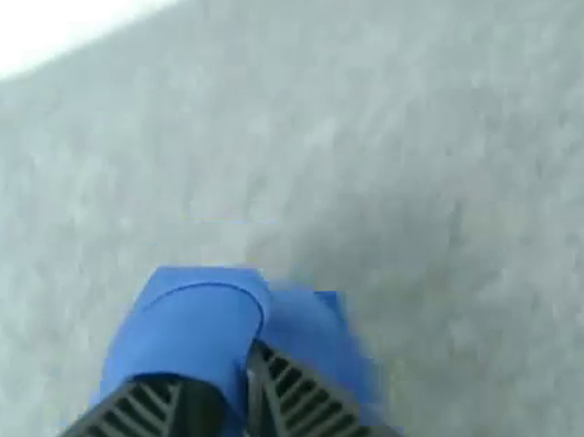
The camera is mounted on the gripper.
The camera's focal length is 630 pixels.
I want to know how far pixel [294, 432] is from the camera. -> 10 centimeters
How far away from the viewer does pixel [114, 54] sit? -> 46 centimeters
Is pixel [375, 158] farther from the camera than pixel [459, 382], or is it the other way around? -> pixel [375, 158]
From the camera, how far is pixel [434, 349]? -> 34 centimeters
